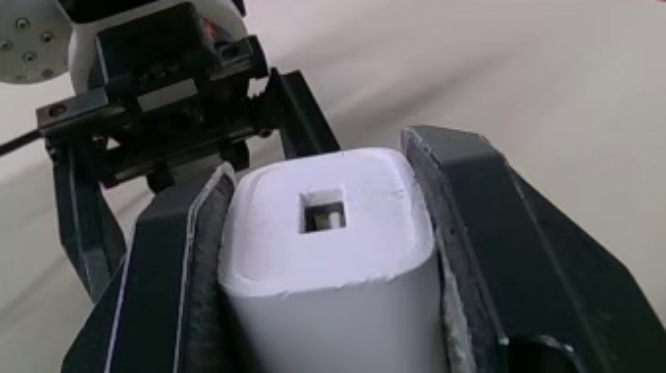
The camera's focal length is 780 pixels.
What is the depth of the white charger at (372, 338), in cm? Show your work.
Actual size ≈ 1.9 cm
Opposite edges: (249, 359), (441, 327)
Apparent size = sqrt((441 - 249)^2 + (359 - 327)^2) = 195 px
Depth = focal length * actual size / apparent size = 780 * 1.9 / 195 = 7.6 cm
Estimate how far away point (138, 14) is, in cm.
23.8
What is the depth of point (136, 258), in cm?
7.5
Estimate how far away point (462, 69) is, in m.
0.327
